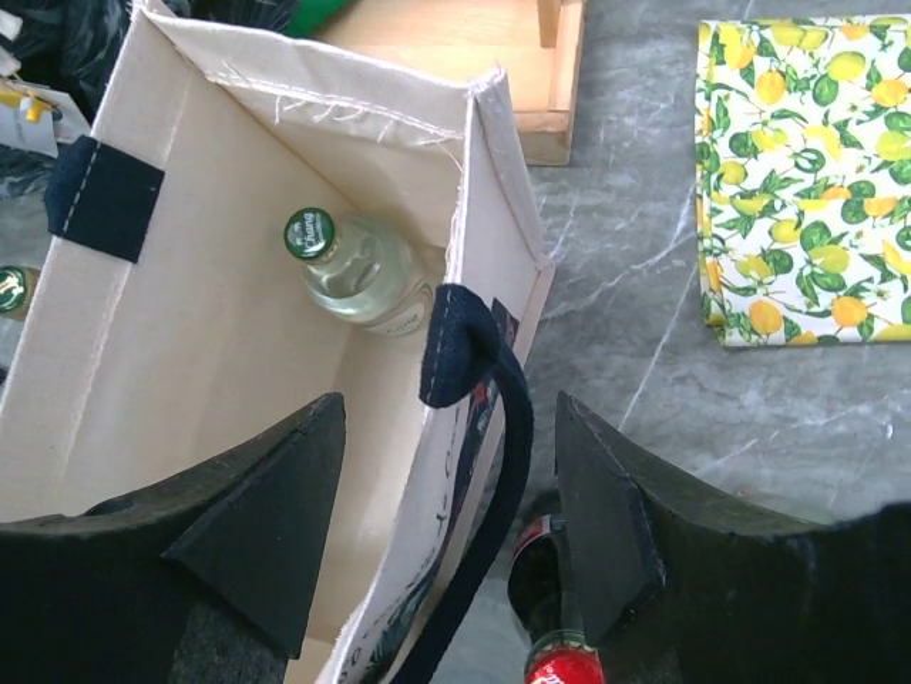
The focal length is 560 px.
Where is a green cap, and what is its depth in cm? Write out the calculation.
Pixel: (309, 232)
Edges: (285, 234), (335, 234)
Span in the image = 335 - 285 = 50 px
True span ≈ 2.5 cm
Depth = focal length × true span / span in the image = 560 × 2.5 / 50 = 28.0 cm
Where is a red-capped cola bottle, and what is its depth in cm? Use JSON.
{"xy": [565, 664], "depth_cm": 15.9}
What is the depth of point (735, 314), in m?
0.370
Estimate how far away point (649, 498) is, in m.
0.079
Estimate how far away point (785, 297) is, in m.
0.373
